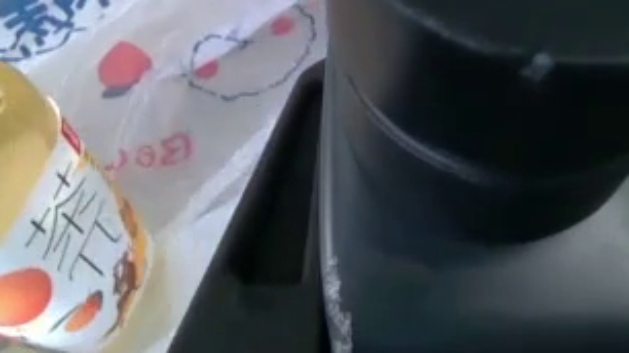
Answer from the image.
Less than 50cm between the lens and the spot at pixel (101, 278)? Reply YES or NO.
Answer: YES
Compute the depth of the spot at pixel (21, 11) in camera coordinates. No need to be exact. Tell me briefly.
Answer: Roughly 28cm.
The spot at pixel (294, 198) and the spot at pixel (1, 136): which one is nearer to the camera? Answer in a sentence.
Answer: That would be the spot at pixel (294, 198).
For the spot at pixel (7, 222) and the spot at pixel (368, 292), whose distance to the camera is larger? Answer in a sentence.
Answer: The spot at pixel (7, 222) is the more distant one.
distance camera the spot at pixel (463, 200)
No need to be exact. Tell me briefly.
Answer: Looks like 6cm.
